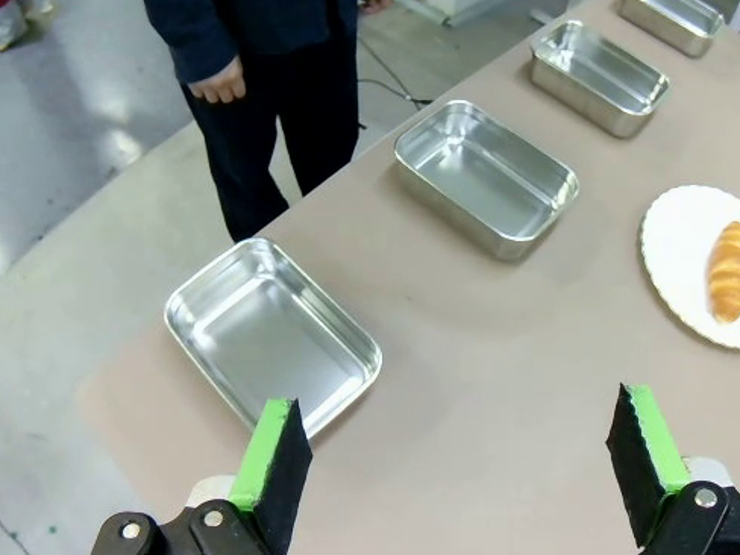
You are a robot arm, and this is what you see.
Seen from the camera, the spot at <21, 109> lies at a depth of 6.5 feet.
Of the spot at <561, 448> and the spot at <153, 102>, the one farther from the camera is the spot at <153, 102>.
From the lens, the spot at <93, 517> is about 4.0 feet away.
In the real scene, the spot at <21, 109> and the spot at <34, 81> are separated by 0.6 feet, point to point.
